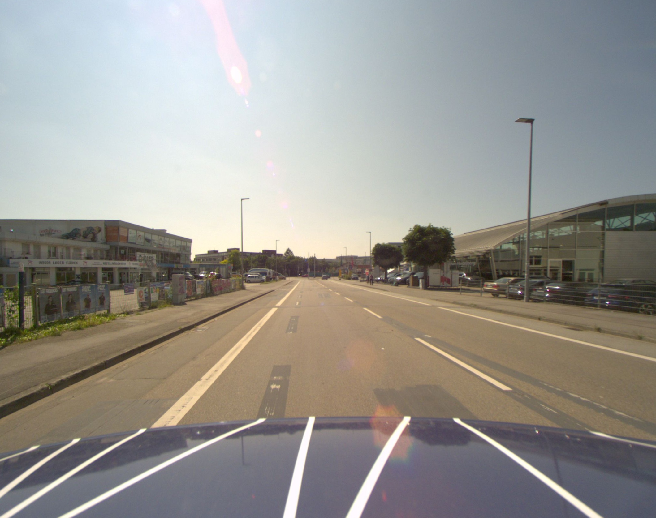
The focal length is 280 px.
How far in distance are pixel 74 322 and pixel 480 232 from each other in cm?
4801

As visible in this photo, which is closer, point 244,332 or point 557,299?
point 244,332

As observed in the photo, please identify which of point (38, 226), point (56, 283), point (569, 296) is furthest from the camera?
point (38, 226)

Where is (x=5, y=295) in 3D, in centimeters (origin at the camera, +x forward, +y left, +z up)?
(577, 712, -80)

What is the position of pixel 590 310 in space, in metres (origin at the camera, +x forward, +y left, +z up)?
(11.97, -10.62, -2.14)

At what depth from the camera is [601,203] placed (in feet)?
102

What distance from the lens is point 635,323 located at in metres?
9.53

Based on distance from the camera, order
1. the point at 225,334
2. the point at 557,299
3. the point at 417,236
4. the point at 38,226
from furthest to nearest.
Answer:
the point at 38,226, the point at 417,236, the point at 557,299, the point at 225,334

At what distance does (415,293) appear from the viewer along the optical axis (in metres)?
26.0

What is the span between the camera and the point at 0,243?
2951 cm

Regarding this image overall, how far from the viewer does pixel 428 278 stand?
31115 millimetres

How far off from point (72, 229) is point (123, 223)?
786cm

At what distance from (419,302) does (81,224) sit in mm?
54394

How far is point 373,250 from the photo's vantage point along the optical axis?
4449 cm

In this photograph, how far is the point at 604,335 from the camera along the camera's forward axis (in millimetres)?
8347

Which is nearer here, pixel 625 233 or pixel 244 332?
pixel 244 332

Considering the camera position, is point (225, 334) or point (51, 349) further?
point (225, 334)

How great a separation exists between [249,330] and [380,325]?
416 cm

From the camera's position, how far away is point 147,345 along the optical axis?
6143 millimetres

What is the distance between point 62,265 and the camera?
101 ft

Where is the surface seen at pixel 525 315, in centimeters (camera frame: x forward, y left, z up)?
(1170, -792, -231)

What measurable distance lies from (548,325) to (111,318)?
14.8 m

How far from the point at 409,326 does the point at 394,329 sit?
102 cm
